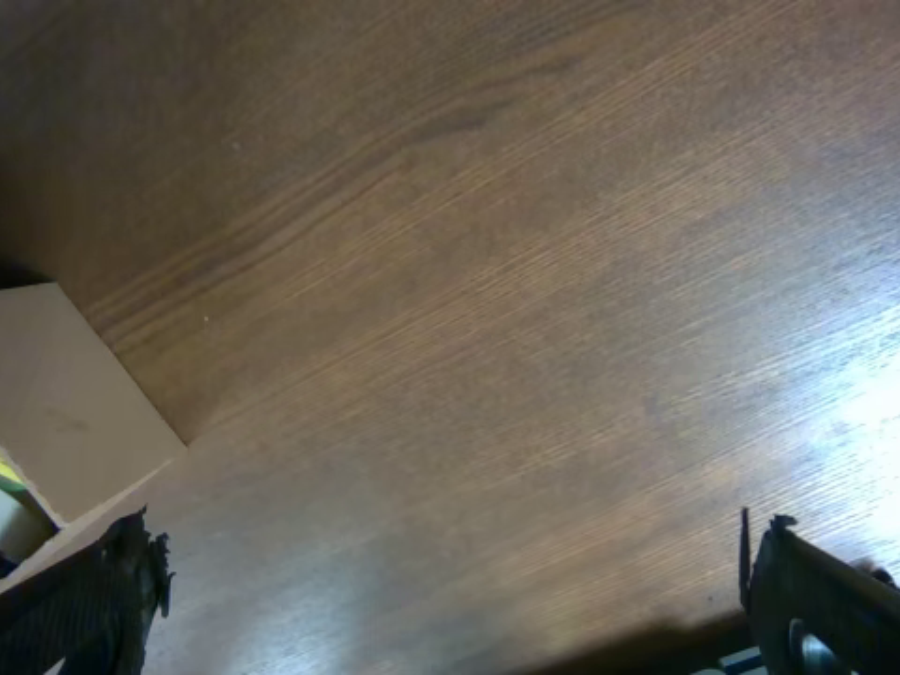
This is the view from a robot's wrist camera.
How far forward must the end effector still travel before its fingertips draw level with the box seen at 4,345 (centimeters)? Digits only. 21.8
My fingers vs the box seen at 4,345: how far apart, left to right (centimeters)? Digits only. Positive means right. -24.3
